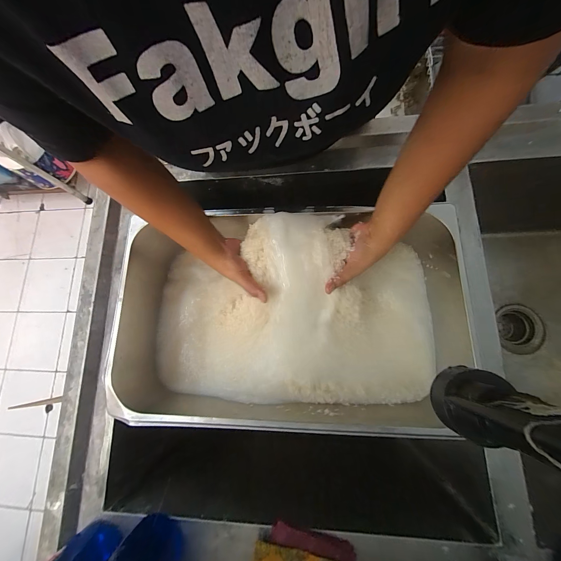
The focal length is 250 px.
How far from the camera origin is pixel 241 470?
0.51 metres

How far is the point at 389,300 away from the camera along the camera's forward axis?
0.45 meters

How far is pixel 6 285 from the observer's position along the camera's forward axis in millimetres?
1320

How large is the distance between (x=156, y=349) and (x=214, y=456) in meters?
0.25

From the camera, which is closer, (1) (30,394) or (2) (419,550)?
(2) (419,550)

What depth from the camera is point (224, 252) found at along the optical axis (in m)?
0.41

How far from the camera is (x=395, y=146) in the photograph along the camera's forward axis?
41.7cm

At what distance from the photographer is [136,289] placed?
0.42 meters

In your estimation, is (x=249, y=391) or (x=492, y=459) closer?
(x=492, y=459)

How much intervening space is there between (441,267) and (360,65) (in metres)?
0.33

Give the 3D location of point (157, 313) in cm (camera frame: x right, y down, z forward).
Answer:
(-23.6, 6.3, 48.1)

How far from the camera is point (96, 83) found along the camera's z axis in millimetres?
151

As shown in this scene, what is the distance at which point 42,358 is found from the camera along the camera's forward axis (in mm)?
1215

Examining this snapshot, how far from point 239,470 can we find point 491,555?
0.39 metres

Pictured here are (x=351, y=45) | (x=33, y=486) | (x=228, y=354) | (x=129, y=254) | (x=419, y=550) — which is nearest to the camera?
(x=351, y=45)

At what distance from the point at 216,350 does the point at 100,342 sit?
0.596 feet

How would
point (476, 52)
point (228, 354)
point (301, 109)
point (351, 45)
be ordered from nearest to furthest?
1. point (351, 45)
2. point (301, 109)
3. point (476, 52)
4. point (228, 354)

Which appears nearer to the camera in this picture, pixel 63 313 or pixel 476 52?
pixel 476 52

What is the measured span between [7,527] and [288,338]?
1.61m

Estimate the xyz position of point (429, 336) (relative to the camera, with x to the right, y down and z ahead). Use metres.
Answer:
(0.244, 0.092, 0.428)

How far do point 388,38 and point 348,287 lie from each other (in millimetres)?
295

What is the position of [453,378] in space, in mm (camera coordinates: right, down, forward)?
(130, 74, 197)

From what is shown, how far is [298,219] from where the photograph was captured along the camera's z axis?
0.39 m
